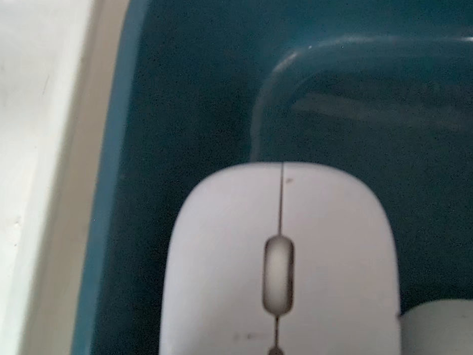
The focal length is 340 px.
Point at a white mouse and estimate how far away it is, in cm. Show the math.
Position in the image: (281, 341)
Opposite edges: (160, 331), (399, 331)
Span in the image = 399 − 160 = 239 px
True span ≈ 5.3 cm
Distance from the camera = focal length × true span ÷ span in the image = 340 × 5.3 ÷ 239 = 7.5 cm
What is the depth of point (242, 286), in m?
0.075
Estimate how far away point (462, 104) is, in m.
0.119
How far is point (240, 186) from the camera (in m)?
0.080
